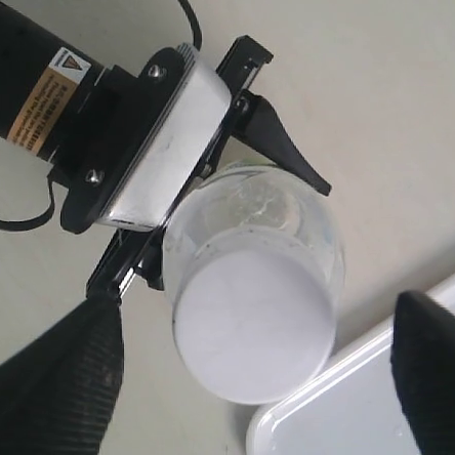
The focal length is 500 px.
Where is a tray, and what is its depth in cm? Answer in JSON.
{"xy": [358, 414], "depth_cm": 33.4}
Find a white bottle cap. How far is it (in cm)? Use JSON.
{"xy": [252, 325], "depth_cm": 11.4}
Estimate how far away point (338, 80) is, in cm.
35.7
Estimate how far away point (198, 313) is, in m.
0.114
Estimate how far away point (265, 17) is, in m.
0.359
